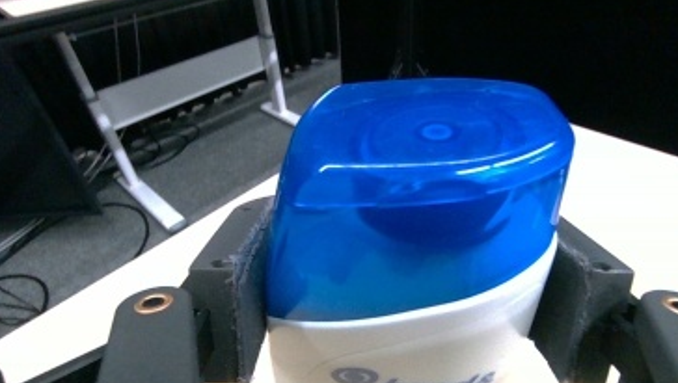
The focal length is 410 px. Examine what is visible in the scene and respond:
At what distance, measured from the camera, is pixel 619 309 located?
70 millimetres

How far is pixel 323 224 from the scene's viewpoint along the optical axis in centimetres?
6.6

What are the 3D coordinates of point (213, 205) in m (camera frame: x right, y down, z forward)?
(-0.457, 0.051, 1.493)

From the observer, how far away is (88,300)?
1.286 feet

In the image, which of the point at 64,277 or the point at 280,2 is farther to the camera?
the point at 280,2

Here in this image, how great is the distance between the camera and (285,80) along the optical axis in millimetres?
2339

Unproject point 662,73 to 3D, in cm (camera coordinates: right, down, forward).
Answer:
(64.2, -23.5, 77.6)

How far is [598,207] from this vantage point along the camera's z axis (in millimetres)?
439

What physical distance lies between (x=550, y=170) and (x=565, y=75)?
108.6 centimetres

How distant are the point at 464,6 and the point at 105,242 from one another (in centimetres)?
138.5

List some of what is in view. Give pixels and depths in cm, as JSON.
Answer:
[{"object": "bottle", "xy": [406, 367], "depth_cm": 7.2}]

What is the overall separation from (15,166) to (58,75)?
1.847 ft

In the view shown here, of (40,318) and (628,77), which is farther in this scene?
(628,77)

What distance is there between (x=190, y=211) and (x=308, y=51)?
139.2cm

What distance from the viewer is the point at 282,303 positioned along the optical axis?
0.077 m

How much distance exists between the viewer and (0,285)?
4.098 ft

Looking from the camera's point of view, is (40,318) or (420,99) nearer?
(420,99)

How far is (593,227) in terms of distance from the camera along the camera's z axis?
41.5cm
